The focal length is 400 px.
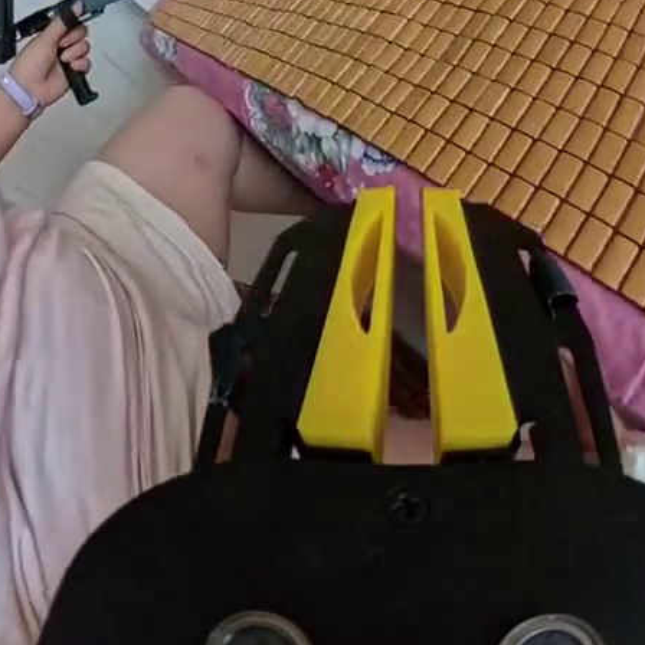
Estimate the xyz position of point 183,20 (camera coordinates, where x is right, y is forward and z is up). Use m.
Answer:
(-0.307, 0.623, 0.550)

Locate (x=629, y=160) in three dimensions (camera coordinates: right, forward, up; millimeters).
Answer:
(220, 216, 103)

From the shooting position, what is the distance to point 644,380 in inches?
8.38

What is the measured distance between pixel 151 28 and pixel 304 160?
0.687 meters

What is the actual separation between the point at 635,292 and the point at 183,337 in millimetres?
329

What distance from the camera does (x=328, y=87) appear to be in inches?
14.89

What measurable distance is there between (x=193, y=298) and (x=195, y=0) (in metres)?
0.662

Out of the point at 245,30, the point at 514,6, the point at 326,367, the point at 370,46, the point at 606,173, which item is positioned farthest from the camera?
the point at 245,30

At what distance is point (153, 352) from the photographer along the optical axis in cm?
30.0

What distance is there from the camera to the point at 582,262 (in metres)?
0.230

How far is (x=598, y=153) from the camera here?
0.752ft

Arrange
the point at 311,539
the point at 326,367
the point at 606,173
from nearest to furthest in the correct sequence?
the point at 311,539
the point at 326,367
the point at 606,173

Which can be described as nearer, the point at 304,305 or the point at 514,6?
the point at 304,305

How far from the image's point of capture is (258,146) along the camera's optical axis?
56.6 centimetres

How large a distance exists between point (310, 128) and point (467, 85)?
0.564 ft

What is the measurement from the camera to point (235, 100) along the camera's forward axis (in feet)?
1.621

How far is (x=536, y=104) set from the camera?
258mm

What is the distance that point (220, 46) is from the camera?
518 millimetres

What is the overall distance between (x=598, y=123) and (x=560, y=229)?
0.319ft

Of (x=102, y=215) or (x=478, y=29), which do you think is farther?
(x=102, y=215)

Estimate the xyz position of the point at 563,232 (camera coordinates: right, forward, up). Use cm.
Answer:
(16.4, 23.8, 5.4)

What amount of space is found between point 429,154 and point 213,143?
308 mm
